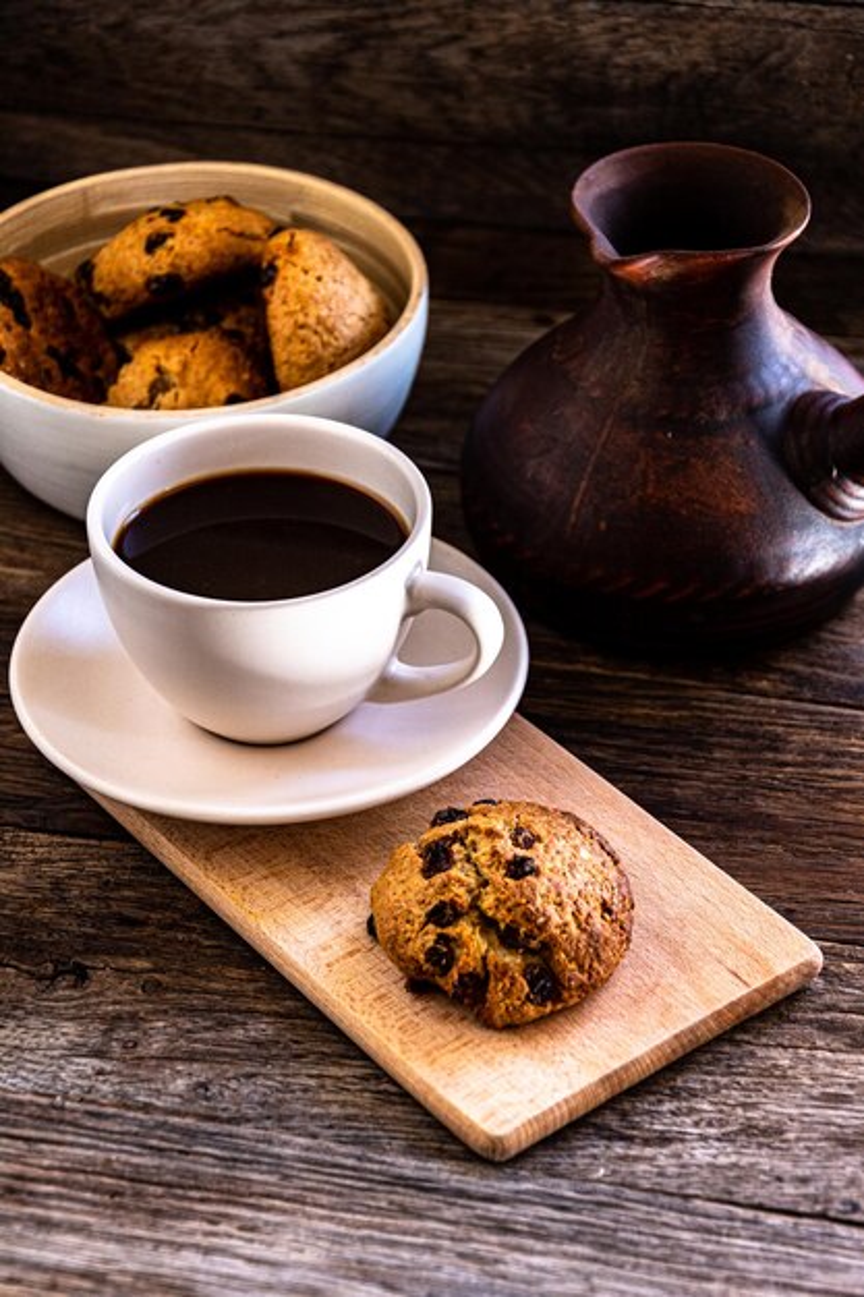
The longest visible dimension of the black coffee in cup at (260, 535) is 86 mm.
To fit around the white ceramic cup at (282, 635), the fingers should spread 94 mm.
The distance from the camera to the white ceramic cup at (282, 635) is 732 mm.
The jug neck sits 820 mm from the camera.
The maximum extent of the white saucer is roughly 141 mm.
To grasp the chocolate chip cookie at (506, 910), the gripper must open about 69 mm.
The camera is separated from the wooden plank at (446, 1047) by 695 mm.
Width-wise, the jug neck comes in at 69 mm.
